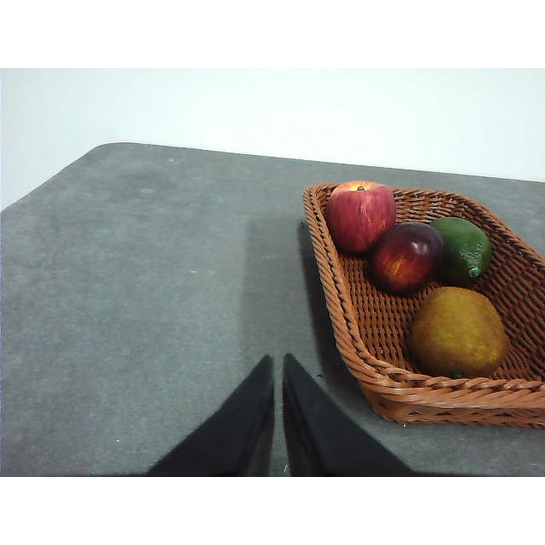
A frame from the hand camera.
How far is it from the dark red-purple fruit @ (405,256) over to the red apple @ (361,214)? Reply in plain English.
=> roughly 65 millimeters
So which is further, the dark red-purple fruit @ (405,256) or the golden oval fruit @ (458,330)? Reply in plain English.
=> Farther: the dark red-purple fruit
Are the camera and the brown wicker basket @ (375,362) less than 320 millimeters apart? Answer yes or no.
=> yes
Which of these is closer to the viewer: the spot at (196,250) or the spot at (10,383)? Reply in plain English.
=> It looks like the spot at (10,383) is nearer.
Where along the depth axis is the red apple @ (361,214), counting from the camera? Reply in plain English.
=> About 365 millimeters from the camera.
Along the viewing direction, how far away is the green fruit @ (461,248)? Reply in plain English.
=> 346 millimeters, roughly.
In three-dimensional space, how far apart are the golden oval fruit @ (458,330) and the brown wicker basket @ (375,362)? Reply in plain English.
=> approx 80 millimeters
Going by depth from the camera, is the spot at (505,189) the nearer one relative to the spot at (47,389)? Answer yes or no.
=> no
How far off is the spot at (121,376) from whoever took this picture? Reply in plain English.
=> The camera is 257 millimeters from the spot at (121,376).
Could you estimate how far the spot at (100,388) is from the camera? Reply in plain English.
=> Its depth is about 247 millimeters.
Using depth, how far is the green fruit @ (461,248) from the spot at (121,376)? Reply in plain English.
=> 296 millimeters or so.
